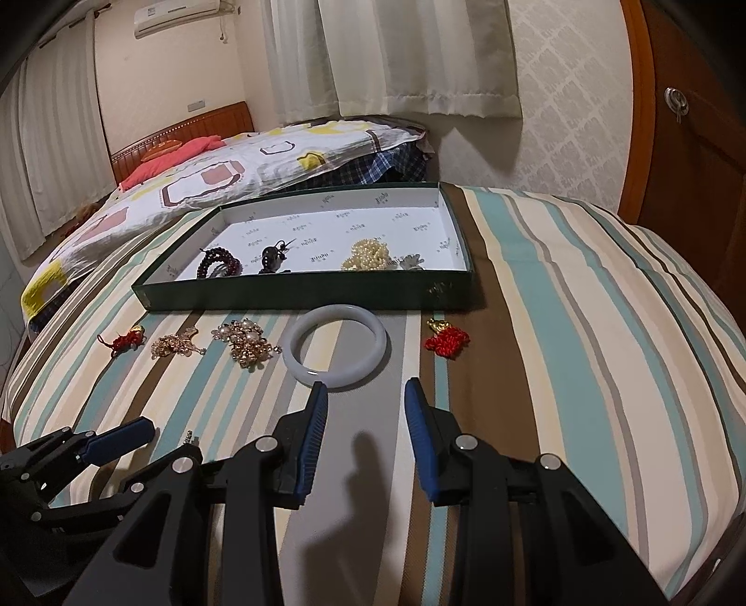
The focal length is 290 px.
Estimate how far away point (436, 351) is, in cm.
17.9
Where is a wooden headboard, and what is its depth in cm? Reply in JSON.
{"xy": [229, 120], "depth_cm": 198.9}
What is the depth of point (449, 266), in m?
0.249
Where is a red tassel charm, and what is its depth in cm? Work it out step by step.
Pixel: (449, 339)
Endpoints: (436, 354), (452, 325)
Size in pixels = √((452 - 436)² + (354 - 325)²) = 33 px
Physical size ≈ 2.2 cm
Distance = focal length × physical size / size in pixels = 290 × 2.2 / 33 = 19.3 cm
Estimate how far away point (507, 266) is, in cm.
24.0
